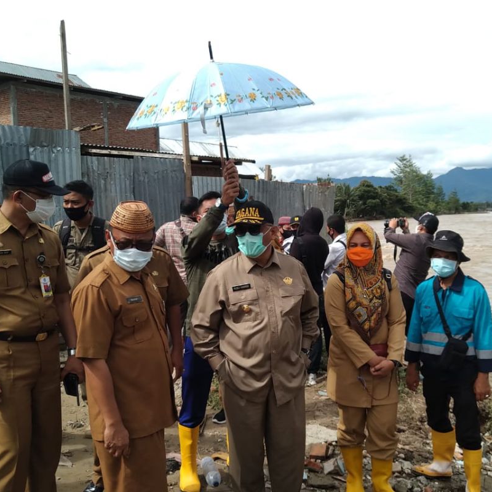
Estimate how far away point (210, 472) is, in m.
3.43
